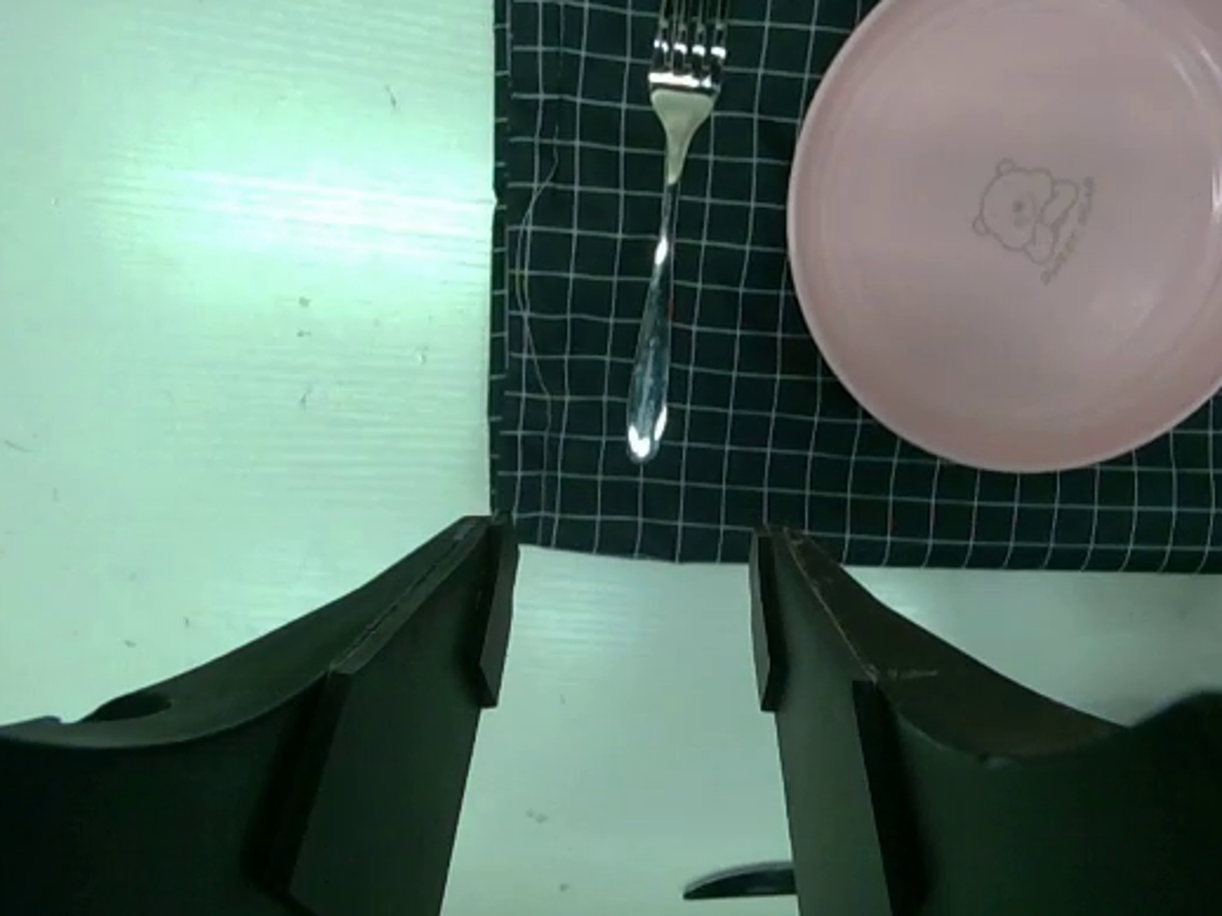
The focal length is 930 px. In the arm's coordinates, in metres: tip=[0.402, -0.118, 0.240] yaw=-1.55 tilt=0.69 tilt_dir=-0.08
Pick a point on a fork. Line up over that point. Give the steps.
Fork: at (688, 64)
Going straight down, the gripper lands at: (604, 371)
Gap right in the image: about 0.030 m
Gap up in the image: about 0.113 m
Image right, in the arm's axes = (cos(yaw), sin(yaw)) = (cos(-1.55), sin(-1.55)) = (0.021, -1.000)
Image up, in the arm's axes = (-sin(yaw), cos(yaw)) = (1.000, 0.021)
Move = gap right * image right + gap up * image up = 0.030 * (0.021, -1.000) + 0.113 * (1.000, 0.021) = (0.114, -0.028) m
Target = tip + move = (0.402, -0.118) + (0.114, -0.028) = (0.516, -0.146) m
Distance to move = sqrt(0.114^2 + (-0.028)^2) = 0.117 m
Lined up already (within 0.02 m)? 0.117 >= 0.02, so no
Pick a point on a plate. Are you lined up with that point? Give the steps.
Plate: at (1048, 182)
Going straight down, the gripper lands at: (604, 371)
Gap right in the image: about 0.174 m
Gap up in the image: about 0.074 m
Image right, in the arm's axes = (cos(yaw), sin(yaw)) = (cos(-1.55), sin(-1.55)) = (0.021, -1.000)
Image up, in the arm's axes = (-sin(yaw), cos(yaw)) = (1.000, 0.021)
Move = gap right * image right + gap up * image up = 0.174 * (0.021, -1.000) + 0.074 * (1.000, 0.021) = (0.078, -0.172) m
Target = tip + move = (0.402, -0.118) + (0.078, -0.172) = (0.480, -0.290) m
Distance to move = sqrt(0.078^2 + (-0.172)^2) = 0.189 m
Lined up (within 0.02 m)? 0.189 >= 0.02, so no
